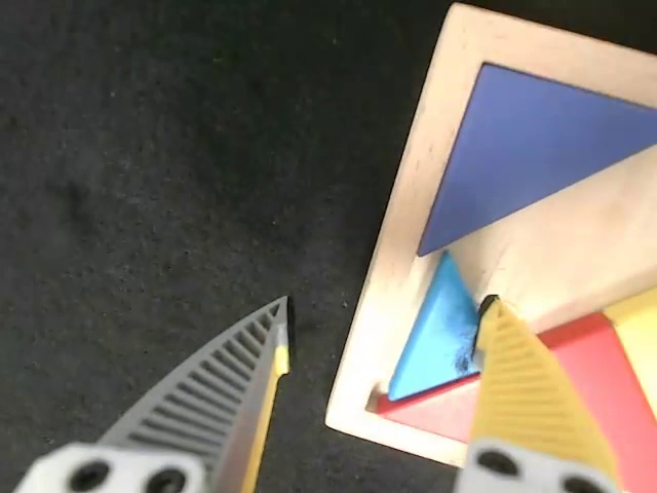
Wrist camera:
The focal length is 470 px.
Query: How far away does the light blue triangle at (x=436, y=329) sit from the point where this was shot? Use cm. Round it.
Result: ~13 centimeters.
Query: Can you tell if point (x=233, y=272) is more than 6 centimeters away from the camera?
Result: Yes.
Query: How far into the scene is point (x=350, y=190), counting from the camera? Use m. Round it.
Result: ~0.12 meters.
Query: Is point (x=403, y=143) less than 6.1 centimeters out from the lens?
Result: No.
